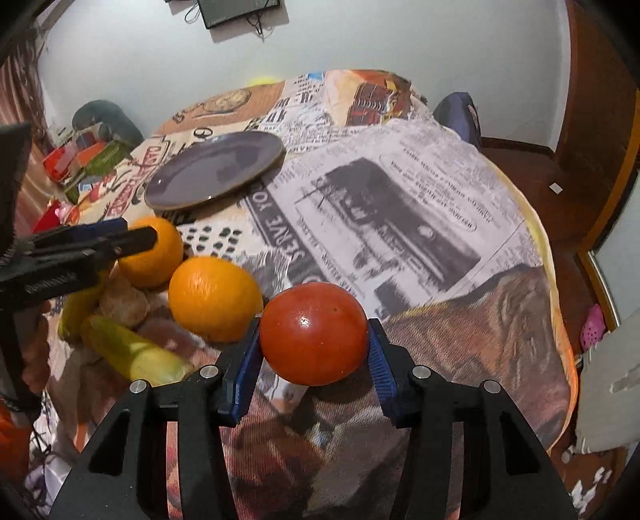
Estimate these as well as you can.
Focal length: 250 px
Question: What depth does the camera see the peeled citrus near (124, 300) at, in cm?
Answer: About 17.2 cm.

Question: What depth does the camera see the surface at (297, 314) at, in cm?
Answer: About 9.6 cm.

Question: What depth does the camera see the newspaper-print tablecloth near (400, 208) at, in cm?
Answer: About 20.5 cm.

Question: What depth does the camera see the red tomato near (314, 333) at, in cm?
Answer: About 9.2 cm.

